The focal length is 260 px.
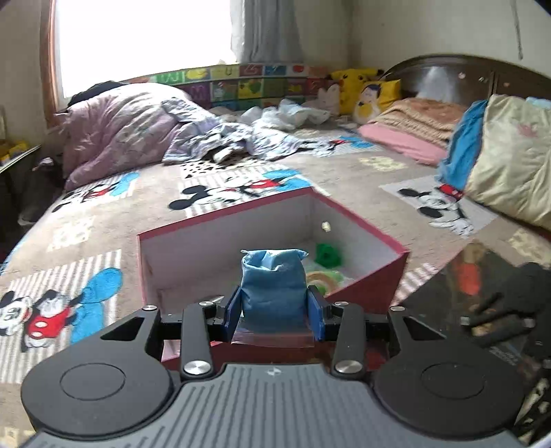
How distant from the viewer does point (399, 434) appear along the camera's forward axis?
0.03 metres

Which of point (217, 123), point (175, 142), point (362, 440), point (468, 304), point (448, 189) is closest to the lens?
point (362, 440)

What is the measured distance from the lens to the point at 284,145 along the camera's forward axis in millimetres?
973

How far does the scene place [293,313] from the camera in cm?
13.9

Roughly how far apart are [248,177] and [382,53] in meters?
1.54

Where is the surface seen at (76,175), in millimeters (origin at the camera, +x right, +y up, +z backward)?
(-803, 221, -808)

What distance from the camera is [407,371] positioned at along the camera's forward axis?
5.2cm

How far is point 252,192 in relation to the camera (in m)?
0.65

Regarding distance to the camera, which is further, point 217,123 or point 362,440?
point 217,123

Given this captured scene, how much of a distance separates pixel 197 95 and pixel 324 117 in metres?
0.79

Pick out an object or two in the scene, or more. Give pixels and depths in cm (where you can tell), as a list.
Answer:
- dark headboard [464,75]: 88.5 cm
- red cardboard box [364,286]: 23.4 cm
- small blue packet [271,282]: 14.9 cm
- lilac quilt [120,134]: 87.8 cm
- bright window [137,37]
- bed [103,220]: 56.7 cm

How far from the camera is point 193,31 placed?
121.0 cm

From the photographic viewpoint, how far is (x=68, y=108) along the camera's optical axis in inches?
33.06

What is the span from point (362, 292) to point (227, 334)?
6.84 inches

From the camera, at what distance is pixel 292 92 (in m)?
1.63

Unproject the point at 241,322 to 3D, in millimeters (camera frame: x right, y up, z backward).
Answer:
(-18, -53, -140)

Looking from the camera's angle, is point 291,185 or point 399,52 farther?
point 399,52

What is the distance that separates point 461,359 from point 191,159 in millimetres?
1005
